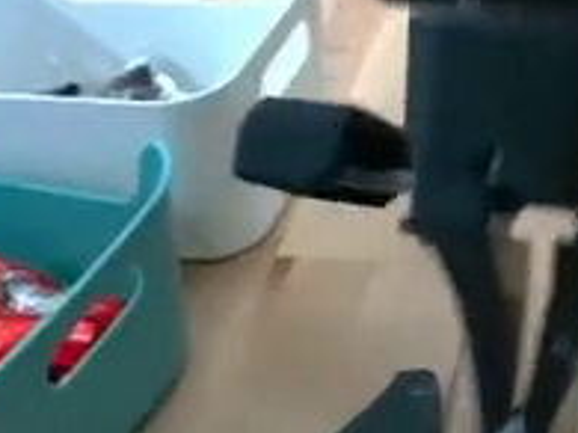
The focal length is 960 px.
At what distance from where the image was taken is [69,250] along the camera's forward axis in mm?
392

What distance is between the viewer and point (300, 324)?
37.1 cm

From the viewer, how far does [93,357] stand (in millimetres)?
301

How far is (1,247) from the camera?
41.2 centimetres

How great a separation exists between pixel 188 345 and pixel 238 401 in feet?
0.096

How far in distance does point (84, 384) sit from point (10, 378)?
0.116ft

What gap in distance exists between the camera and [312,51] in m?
0.441

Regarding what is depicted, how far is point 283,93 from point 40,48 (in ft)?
0.567

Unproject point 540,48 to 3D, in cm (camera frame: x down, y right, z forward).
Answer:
(-3.8, 5.8, 21.5)

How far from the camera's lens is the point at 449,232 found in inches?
10.21

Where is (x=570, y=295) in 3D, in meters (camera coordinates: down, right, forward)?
(0.021, 0.077, 0.254)

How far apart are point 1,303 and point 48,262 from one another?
3.0 centimetres

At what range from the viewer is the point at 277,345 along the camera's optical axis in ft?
1.196

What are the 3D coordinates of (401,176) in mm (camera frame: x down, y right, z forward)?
(-12, 36, 300)

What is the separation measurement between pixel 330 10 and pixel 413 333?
0.289m

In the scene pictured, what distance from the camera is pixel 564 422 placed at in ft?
1.006

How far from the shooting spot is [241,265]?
407 mm
